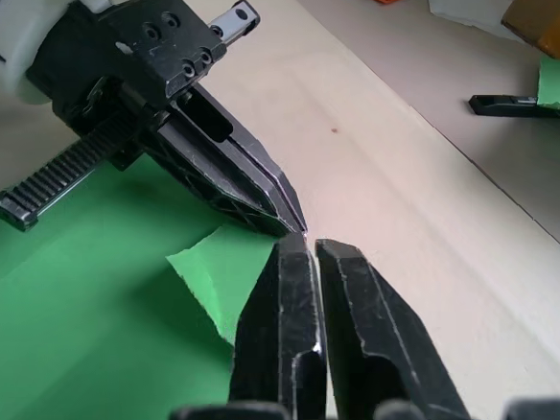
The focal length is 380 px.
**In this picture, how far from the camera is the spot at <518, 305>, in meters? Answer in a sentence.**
The camera is separated from the spot at <518, 305> by 0.157 m.

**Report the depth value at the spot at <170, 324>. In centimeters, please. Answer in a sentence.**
From where the picture was taken, the spot at <170, 324> is about 13.0 cm away.

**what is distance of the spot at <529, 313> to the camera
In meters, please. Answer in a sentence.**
The spot at <529, 313> appears at a camera distance of 0.156 m.

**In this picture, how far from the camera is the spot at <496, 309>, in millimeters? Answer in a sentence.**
Along the camera's viewing axis, the spot at <496, 309> is 154 mm out.

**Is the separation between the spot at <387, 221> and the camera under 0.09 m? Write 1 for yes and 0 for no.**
0

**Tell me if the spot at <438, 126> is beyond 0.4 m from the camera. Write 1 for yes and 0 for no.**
0

